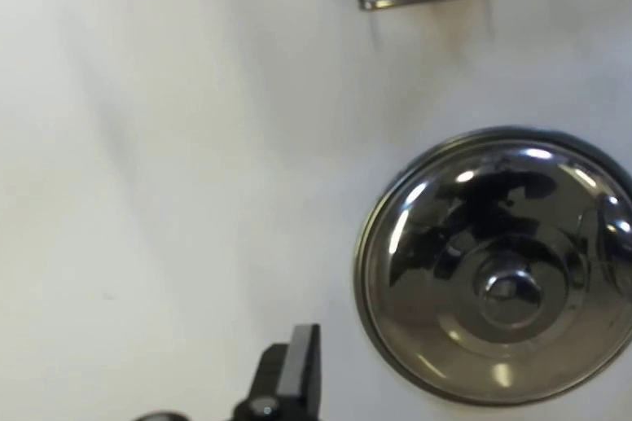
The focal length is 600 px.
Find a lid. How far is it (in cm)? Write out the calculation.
Location: (507, 270)
Opposite edges: (506, 127), (506, 404)
Size in pixels = 404 - 127 = 277 px
Physical size ≈ 9.1 cm
Distance from the camera = focal length × physical size / size in pixels = 600 × 9.1 / 277 = 19.7 cm
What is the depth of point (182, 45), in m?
0.175
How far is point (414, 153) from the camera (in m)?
0.182
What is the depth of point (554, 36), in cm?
16.7
